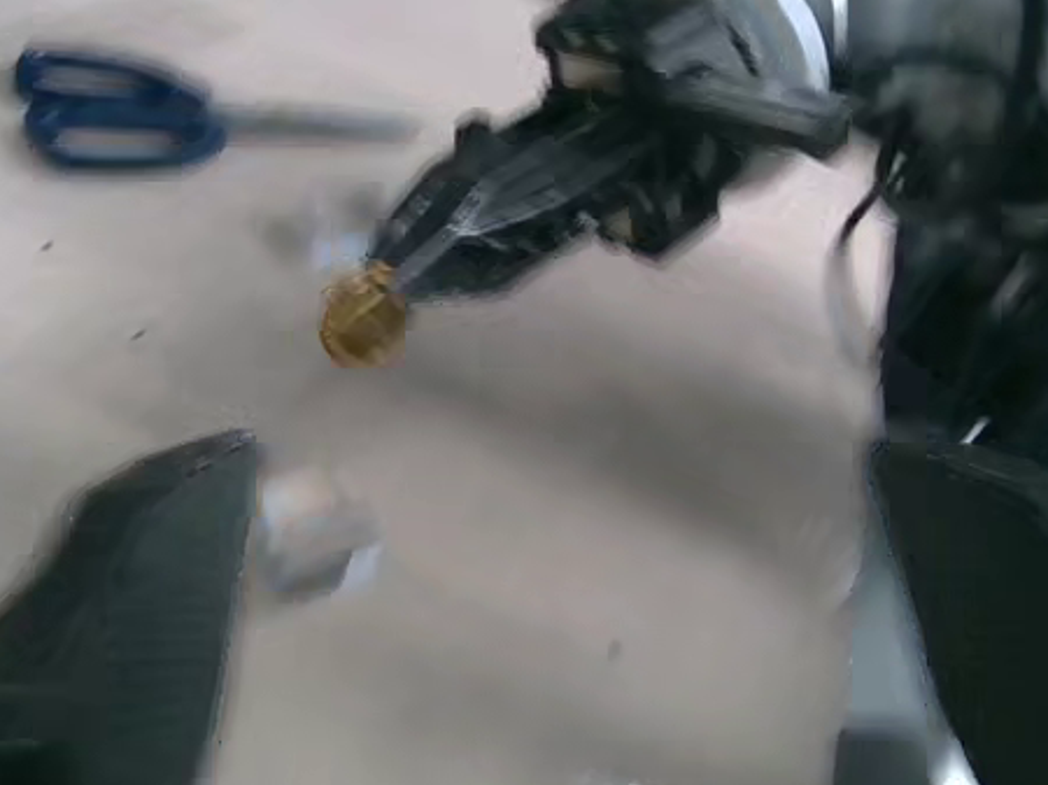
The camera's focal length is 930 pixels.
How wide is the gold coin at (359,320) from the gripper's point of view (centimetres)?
The real width of the gold coin at (359,320) is roughly 1.7 cm.
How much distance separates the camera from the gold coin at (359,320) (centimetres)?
Along the camera's viewing axis, the gold coin at (359,320) is 19.1 cm out.
